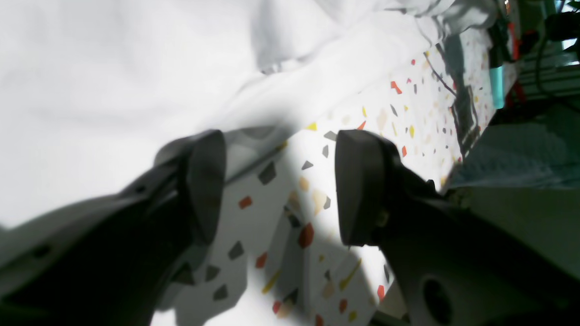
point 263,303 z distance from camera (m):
0.127
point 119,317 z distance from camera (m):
0.060
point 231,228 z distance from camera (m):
0.118
